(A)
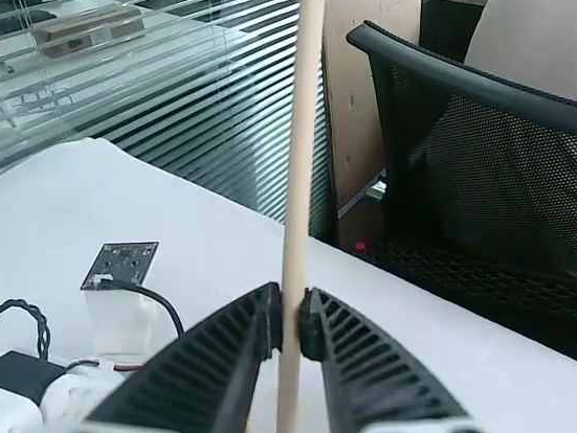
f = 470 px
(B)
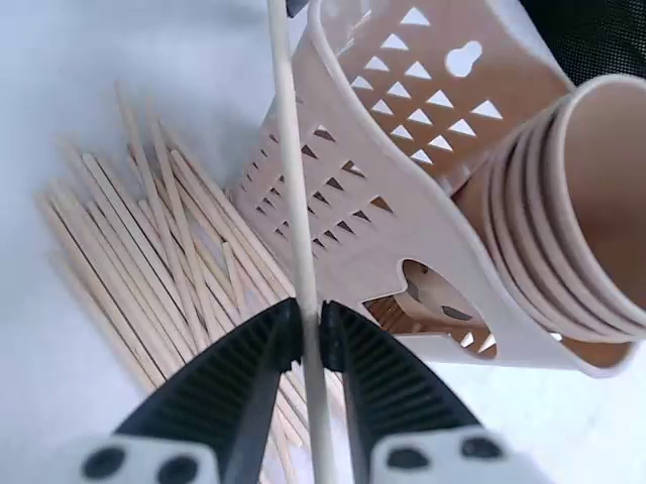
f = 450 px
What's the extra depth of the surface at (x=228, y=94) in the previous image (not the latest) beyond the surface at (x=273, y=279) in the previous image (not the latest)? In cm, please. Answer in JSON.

{"value_cm": 43.8}

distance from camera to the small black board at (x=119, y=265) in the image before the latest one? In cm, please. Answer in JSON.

{"value_cm": 29.7}

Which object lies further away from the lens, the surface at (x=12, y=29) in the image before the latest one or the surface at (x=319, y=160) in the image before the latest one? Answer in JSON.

{"value": "surface at (x=319, y=160) in the image before the latest one"}

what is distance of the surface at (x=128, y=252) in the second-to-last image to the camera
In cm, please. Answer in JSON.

{"value_cm": 30.6}

